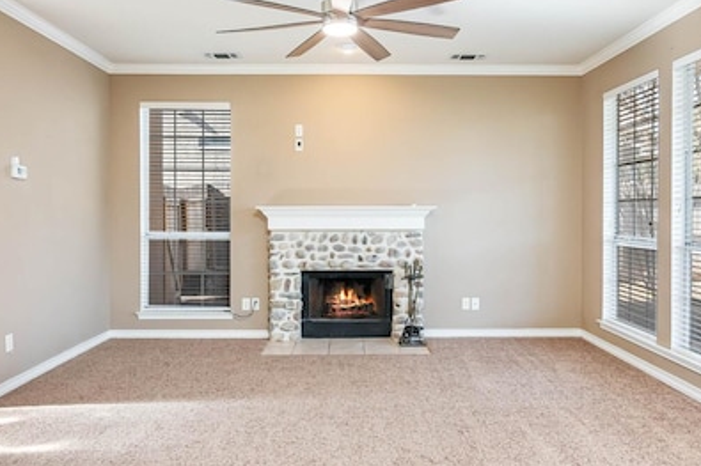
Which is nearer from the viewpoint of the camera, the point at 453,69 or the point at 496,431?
the point at 496,431

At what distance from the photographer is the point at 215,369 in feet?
15.3

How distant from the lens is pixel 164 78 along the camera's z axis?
5736 mm

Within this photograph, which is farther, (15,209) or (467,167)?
(467,167)

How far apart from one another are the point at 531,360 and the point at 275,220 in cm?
272

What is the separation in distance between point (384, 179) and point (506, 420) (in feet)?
9.60

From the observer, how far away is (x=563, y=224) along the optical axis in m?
5.77

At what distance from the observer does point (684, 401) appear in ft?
12.5

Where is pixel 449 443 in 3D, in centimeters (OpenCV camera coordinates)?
(56, 119, 315)

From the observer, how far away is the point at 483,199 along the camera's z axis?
18.9 feet

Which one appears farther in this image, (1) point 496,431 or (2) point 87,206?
(2) point 87,206

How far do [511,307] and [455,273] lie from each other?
69 centimetres

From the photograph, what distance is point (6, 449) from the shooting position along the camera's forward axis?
3115mm

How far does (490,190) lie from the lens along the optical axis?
18.9 feet

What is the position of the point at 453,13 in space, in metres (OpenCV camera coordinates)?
(0.78, -1.66, 4.18)

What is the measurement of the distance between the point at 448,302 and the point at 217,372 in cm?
245

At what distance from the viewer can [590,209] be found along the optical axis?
5.56m

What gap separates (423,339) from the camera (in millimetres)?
5485

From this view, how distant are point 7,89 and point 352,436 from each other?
341 cm

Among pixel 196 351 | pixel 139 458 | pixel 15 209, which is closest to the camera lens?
pixel 139 458

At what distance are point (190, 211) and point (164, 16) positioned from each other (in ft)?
7.06

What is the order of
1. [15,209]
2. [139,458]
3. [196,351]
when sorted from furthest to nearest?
[196,351], [15,209], [139,458]

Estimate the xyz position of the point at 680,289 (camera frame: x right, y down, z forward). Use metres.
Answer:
(2.46, 0.42, 4.11)
